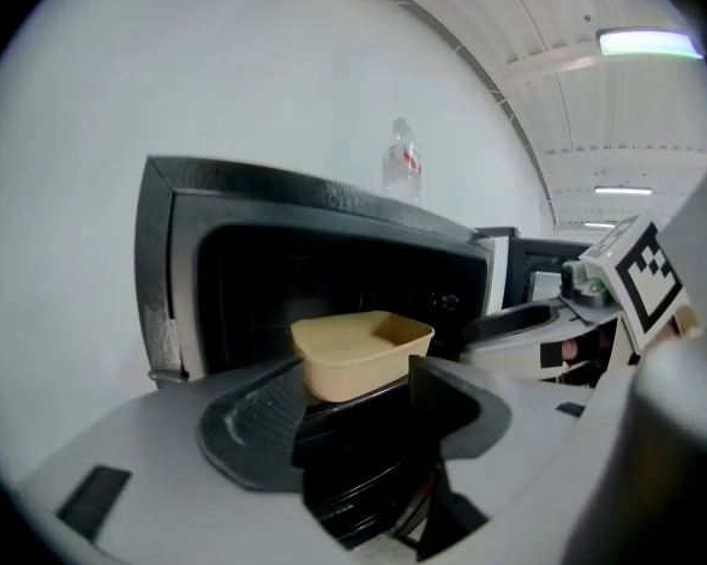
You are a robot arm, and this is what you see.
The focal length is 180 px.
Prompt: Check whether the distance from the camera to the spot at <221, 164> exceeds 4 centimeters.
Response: Yep

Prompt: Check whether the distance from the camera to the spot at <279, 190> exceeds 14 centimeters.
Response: Nope

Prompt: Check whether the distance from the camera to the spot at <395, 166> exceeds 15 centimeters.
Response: Yep

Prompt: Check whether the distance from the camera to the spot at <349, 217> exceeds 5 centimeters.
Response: Yep

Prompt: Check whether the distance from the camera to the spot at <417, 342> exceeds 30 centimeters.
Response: Nope

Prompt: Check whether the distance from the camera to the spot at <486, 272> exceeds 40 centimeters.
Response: Nope

